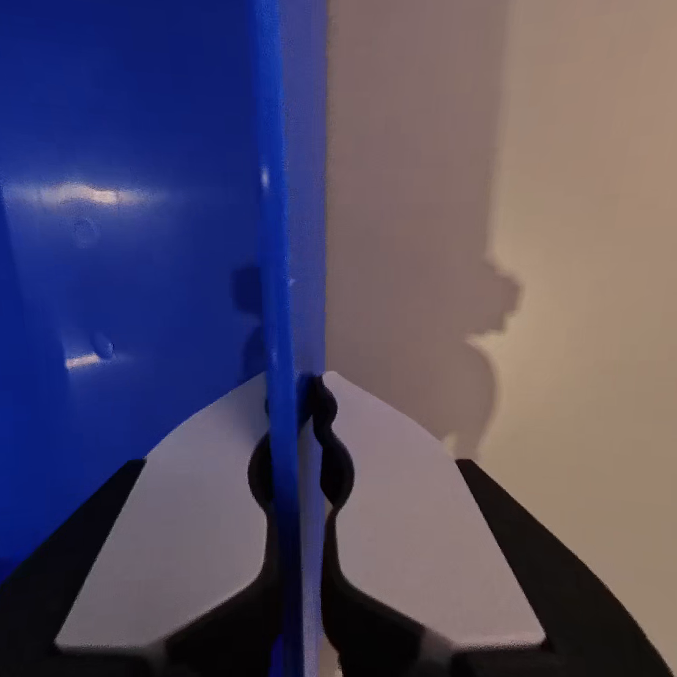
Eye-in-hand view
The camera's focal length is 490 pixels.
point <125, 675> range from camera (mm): 54
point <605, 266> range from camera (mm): 166
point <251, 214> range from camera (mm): 171
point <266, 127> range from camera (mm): 83
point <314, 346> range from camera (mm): 130
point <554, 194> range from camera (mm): 163
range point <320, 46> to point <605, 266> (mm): 107
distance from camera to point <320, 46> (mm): 131
